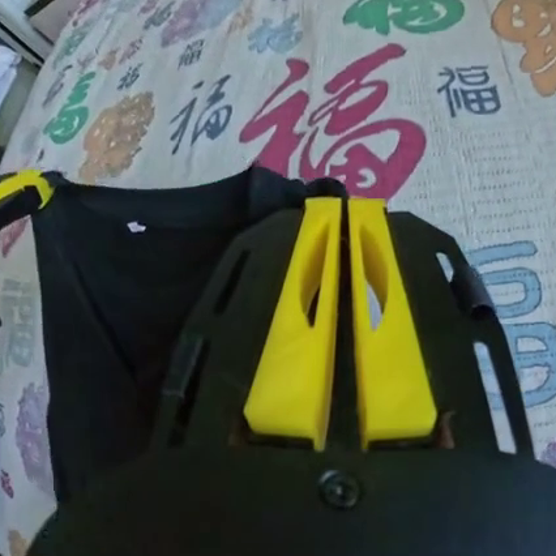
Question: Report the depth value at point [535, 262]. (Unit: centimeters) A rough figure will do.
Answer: 22 cm

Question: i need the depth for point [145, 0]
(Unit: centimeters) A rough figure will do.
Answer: 59 cm

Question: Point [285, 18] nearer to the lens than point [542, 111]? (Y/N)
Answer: N

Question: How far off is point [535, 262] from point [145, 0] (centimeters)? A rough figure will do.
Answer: 81 cm

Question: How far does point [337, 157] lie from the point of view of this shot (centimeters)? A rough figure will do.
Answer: 30 cm

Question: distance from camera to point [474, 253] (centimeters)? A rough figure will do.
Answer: 24 cm

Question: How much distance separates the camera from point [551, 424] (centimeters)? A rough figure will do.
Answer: 19 cm

